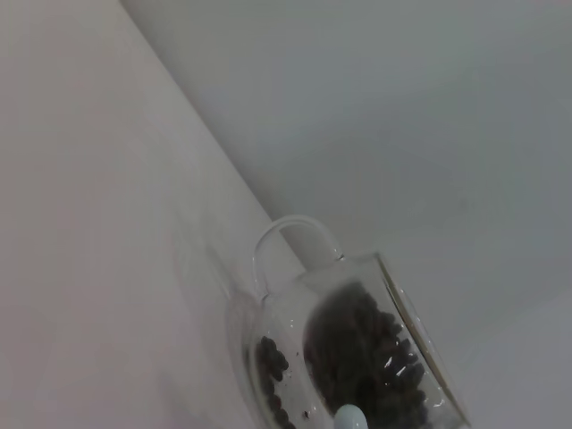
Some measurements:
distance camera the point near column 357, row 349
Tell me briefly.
Around 0.238 m.
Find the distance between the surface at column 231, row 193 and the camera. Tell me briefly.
Maybe 0.406 m.
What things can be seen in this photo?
A clear glass cup with dark contents, a pale surface, and a grey background
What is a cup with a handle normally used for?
Holding drinks
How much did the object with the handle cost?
The photo can't show its price, so I can't tell.
